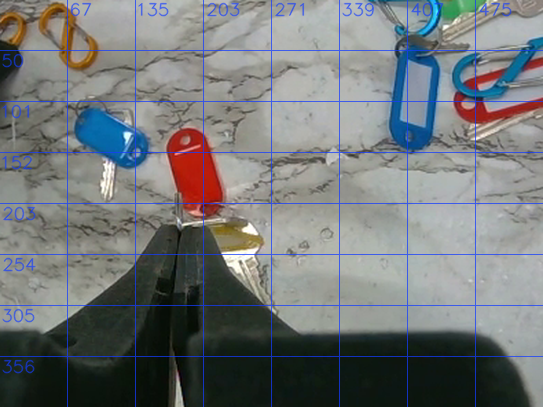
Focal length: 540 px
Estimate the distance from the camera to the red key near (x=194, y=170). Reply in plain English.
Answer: 10.8 inches from the camera.
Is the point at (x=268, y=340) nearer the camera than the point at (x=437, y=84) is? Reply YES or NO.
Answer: YES
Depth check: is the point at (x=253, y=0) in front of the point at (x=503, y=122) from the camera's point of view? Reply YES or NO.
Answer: NO
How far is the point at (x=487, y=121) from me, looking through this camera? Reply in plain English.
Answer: Roughly 9.8 inches from the viewpoint.
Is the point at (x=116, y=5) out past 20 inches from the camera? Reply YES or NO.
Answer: NO
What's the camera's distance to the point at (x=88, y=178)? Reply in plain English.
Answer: That's 11.6 inches.
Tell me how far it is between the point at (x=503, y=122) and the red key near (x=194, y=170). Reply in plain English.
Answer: Estimated: 5.7 inches.
